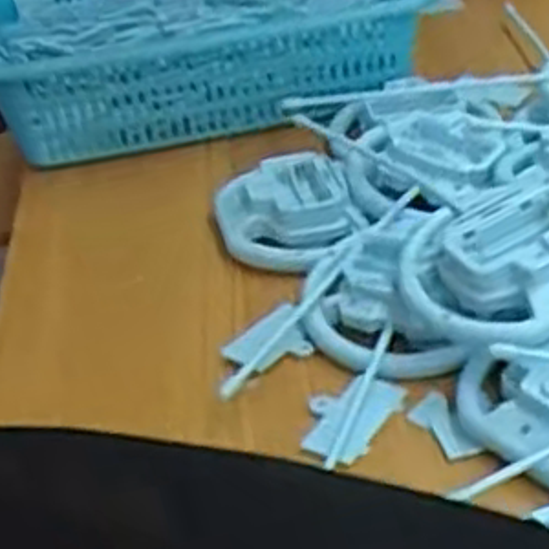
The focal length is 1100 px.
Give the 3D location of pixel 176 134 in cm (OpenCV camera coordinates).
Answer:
(-6.3, -9.1, 74.1)

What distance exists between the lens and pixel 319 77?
28.97 inches

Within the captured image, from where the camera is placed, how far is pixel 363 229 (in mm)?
588

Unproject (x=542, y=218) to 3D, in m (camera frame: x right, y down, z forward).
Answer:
(0.123, -0.026, 0.502)

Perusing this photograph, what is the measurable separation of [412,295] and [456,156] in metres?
0.127

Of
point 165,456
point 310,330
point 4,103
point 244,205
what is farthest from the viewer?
point 4,103

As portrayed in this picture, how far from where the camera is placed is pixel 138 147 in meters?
0.723

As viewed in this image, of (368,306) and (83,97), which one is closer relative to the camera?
(368,306)

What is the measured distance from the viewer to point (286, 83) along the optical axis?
73.9 centimetres

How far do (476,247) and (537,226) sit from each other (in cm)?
3.0

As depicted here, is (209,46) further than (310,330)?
Yes

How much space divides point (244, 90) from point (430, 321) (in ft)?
0.905

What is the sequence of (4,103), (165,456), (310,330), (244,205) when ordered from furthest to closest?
(4,103)
(244,205)
(310,330)
(165,456)

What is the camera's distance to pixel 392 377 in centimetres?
51.0

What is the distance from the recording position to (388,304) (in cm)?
52.0

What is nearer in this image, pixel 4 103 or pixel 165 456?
pixel 165 456

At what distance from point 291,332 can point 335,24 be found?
10.15 inches

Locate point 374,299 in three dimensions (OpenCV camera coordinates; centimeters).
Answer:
(4.8, 1.2, 53.0)

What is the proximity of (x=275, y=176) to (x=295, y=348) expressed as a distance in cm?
13.1

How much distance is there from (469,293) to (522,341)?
0.112 feet

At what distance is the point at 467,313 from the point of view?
0.489 m

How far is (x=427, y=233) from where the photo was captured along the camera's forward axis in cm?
52.8

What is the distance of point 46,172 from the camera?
0.729 meters
